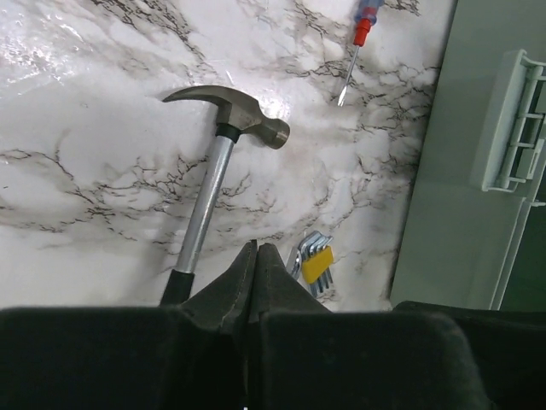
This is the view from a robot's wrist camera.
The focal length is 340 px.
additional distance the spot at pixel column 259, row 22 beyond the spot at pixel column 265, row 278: 4.6 inches.
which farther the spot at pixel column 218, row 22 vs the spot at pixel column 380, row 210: The spot at pixel column 380, row 210.
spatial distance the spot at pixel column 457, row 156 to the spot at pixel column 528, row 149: 2.4 inches.
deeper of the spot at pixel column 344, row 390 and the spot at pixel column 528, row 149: The spot at pixel column 528, row 149.
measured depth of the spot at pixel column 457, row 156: 11.5 inches.
